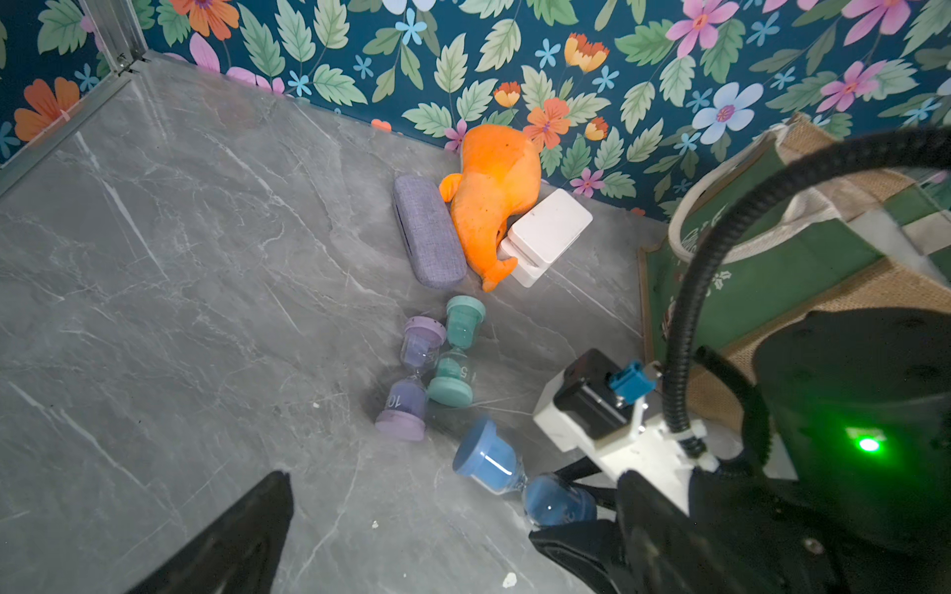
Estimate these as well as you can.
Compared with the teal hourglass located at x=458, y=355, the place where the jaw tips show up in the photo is lower.
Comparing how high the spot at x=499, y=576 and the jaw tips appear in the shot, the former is lower.
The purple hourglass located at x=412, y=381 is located 21.3 cm from the end effector's fingertips.
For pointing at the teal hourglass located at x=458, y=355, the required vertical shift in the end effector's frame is down.
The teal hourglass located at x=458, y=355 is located 23.6 cm from the end effector's fingertips.
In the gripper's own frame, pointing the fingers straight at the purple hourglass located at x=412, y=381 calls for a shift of 4.3 cm to the left and 11.2 cm down.
